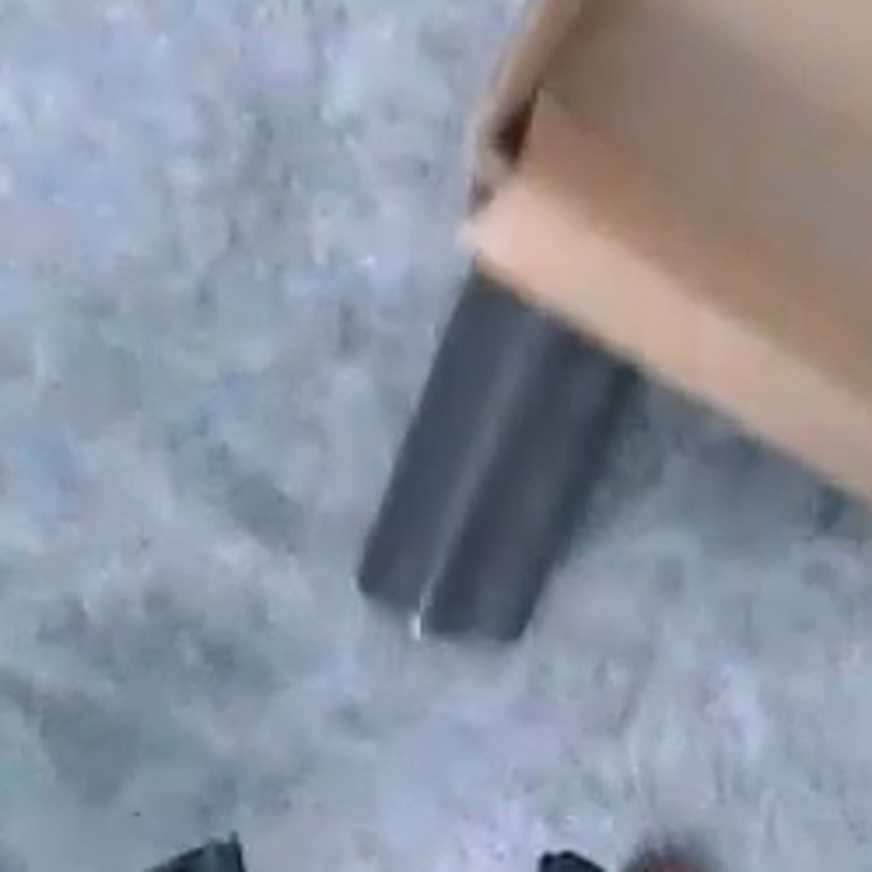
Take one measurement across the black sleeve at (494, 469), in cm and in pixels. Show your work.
True span: about 2.0 cm
Opposite edges: (407, 433), (588, 509)
Apparent span = sqrt((588 - 407)^2 + (509 - 433)^2) = 196 px
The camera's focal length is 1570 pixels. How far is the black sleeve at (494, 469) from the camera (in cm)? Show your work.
Depth = focal length * true span / apparent span = 1570 * 2.0 / 196 = 16.0 cm
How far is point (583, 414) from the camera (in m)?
0.147
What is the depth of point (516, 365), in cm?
14.3
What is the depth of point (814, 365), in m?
0.117
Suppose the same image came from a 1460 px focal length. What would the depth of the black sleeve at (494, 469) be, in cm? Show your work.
Depth = focal length * true span / apparent span = 1460 * 2.0 / 196 = 14.9 cm
